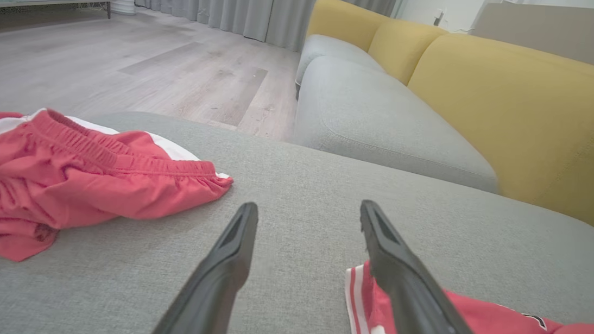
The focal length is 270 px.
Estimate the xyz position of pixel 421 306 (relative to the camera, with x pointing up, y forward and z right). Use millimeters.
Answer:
(-33, 59, 30)

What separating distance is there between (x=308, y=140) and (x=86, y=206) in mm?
569

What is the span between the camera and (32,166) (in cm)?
18.7

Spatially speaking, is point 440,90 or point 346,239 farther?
point 440,90

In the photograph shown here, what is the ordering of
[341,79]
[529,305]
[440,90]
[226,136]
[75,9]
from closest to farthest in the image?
[529,305], [226,136], [341,79], [440,90], [75,9]

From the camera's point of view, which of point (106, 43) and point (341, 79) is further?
point (106, 43)

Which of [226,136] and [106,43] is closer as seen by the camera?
[226,136]

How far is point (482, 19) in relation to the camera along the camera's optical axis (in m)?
1.567

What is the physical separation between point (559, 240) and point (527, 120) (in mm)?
491

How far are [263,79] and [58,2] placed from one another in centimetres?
151.6

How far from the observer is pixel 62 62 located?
4.663 feet

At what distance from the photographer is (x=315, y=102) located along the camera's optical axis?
86.9cm

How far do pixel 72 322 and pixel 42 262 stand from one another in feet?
0.195

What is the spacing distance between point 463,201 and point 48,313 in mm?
513

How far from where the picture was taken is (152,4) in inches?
135.34

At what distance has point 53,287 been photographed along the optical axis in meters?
0.176

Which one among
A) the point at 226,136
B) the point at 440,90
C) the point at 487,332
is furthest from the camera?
the point at 440,90

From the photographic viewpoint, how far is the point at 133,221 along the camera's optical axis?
0.770 ft

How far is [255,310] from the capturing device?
0.192 meters

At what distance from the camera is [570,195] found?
627 mm

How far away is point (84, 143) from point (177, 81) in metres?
1.561

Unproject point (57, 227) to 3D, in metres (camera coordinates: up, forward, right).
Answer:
(-0.043, 0.186, -0.171)

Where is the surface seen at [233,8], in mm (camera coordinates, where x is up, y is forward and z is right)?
(1965, 3427, -791)
